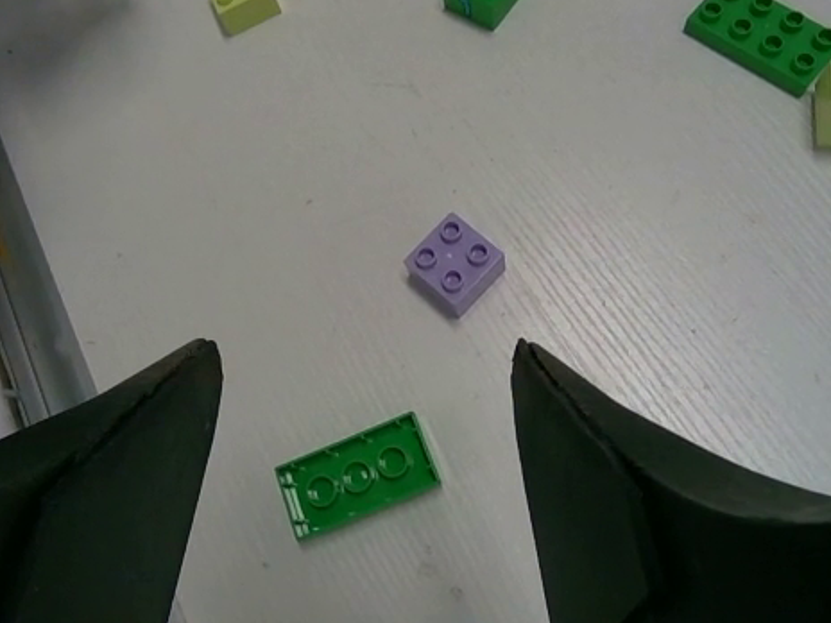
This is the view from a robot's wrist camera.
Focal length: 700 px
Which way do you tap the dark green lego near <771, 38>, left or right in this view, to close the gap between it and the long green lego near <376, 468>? left
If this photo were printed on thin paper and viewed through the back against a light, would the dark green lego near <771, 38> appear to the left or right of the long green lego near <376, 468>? left
